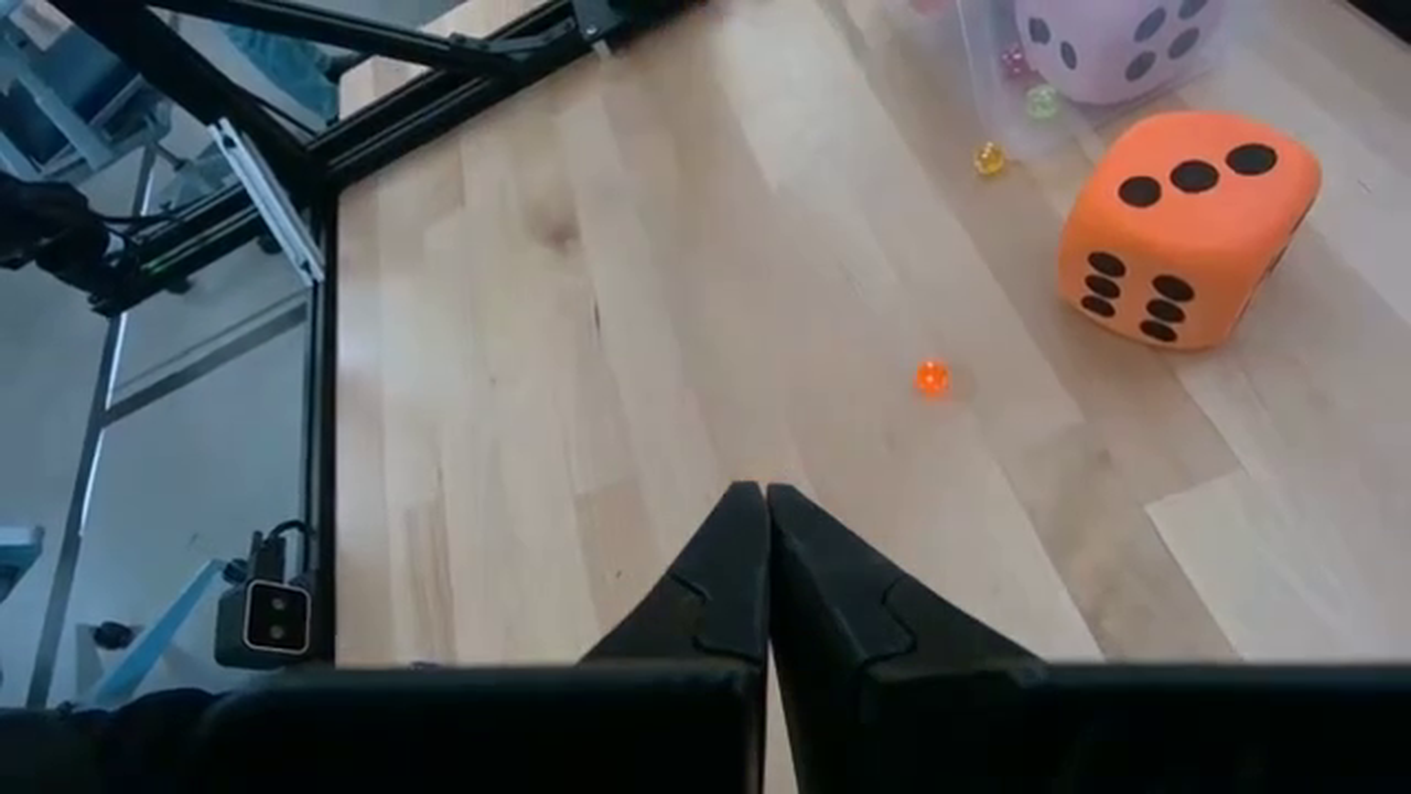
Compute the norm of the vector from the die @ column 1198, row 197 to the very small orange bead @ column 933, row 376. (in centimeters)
It comes to 14.2 centimeters.
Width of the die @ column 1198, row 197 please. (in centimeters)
It measures about 8.1 centimeters.
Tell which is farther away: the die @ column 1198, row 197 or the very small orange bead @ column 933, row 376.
The very small orange bead, I'd say.
